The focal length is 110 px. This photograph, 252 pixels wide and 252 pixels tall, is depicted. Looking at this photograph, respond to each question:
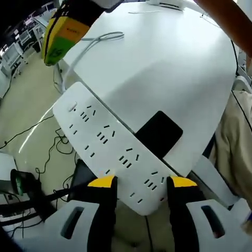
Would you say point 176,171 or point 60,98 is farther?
point 60,98

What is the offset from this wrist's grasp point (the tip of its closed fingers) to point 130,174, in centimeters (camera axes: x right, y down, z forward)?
(-0.9, 0.9, 0.2)

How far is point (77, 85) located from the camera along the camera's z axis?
172 millimetres

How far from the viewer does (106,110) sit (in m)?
0.151

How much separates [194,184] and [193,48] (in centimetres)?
35.8

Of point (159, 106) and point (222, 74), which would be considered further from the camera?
point (222, 74)

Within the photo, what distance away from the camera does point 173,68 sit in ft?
0.629

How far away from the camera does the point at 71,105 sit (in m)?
0.161

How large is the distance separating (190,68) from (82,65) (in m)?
0.245

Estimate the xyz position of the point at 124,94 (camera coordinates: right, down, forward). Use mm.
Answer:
(-4, -50, 174)

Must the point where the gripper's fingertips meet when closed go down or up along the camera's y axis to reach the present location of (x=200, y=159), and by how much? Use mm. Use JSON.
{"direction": "down", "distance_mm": 33}

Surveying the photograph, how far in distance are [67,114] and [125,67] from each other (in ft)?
0.446

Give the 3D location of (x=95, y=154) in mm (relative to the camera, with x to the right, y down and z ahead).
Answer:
(-41, 37, 137)

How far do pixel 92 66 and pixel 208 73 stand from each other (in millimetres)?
271

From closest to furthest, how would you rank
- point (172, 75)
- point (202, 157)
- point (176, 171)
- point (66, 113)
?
1. point (176, 171)
2. point (66, 113)
3. point (172, 75)
4. point (202, 157)

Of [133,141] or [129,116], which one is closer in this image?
[133,141]

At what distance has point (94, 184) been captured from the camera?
0.084m

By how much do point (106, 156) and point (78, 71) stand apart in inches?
7.33

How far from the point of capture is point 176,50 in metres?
0.217

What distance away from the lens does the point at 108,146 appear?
138mm

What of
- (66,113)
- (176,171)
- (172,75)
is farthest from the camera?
(172,75)

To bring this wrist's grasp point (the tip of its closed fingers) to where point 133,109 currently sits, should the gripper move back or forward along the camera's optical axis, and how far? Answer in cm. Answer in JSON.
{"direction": "forward", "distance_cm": 4.1}

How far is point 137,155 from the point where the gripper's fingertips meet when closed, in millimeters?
17

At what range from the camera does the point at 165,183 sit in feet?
0.384

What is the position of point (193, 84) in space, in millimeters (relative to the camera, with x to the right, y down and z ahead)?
(132, -83, 177)

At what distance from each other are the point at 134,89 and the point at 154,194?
6.37 inches

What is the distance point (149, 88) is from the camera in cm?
17.6
